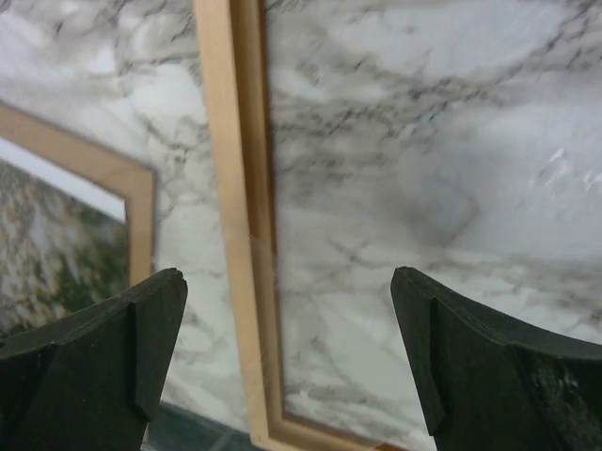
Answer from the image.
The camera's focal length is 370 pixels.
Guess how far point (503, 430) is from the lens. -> 2.8 inches
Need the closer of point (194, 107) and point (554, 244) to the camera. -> point (554, 244)
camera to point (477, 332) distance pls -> 3.2 inches
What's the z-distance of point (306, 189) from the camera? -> 6.9 inches
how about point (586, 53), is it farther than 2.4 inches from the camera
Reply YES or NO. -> YES
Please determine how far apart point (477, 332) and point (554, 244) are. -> 3.8 inches
